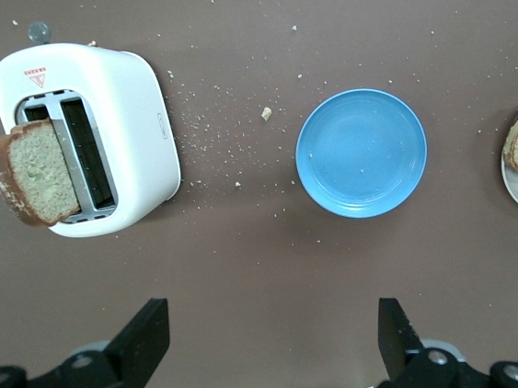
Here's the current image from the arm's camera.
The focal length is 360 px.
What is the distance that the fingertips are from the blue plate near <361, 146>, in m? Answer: Estimated at 0.417 m.
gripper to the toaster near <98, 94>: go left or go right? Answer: I'm going with left.
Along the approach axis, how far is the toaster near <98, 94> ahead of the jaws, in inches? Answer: 9.3 in more.
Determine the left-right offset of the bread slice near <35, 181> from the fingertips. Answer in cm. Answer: 25.7 cm to the left, roughly.
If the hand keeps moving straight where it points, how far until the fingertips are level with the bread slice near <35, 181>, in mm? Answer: That'd be 199 mm.
